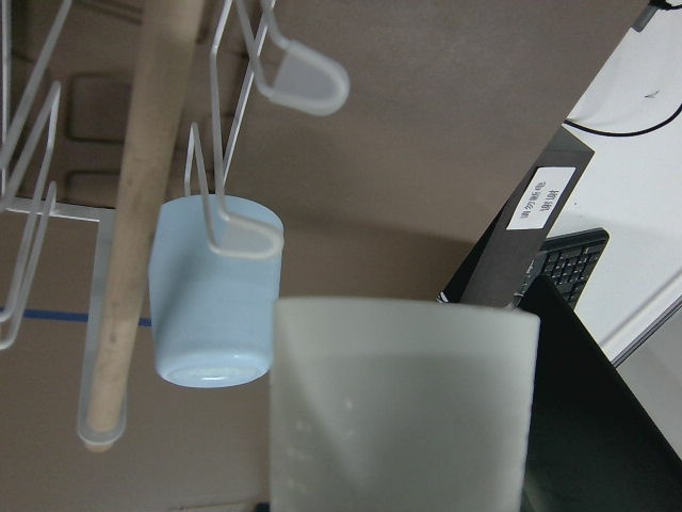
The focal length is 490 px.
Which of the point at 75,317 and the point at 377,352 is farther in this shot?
the point at 75,317

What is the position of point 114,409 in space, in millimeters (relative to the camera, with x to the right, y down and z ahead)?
(-98, 66, 211)

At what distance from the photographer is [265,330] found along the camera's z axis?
23.5cm

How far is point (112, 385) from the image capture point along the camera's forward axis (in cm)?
20.2

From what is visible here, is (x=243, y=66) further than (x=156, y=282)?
Yes

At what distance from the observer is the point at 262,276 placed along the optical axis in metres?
0.238

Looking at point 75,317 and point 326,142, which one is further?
point 75,317

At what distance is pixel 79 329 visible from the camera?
1.342 ft

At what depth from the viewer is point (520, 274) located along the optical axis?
0.600 meters

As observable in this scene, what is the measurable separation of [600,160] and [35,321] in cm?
62.3

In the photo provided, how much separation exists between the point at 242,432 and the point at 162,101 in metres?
0.523

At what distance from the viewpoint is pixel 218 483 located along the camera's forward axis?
0.654m

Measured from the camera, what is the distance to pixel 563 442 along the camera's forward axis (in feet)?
1.536

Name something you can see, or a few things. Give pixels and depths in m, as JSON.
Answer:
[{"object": "pale blue cup", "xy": [213, 304], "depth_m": 0.224}]

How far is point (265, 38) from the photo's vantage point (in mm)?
298

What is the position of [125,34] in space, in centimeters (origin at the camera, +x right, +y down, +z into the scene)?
(-12.2, -12.3, 27.6)

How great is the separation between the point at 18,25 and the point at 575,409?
19.78 inches

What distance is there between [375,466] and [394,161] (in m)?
0.308
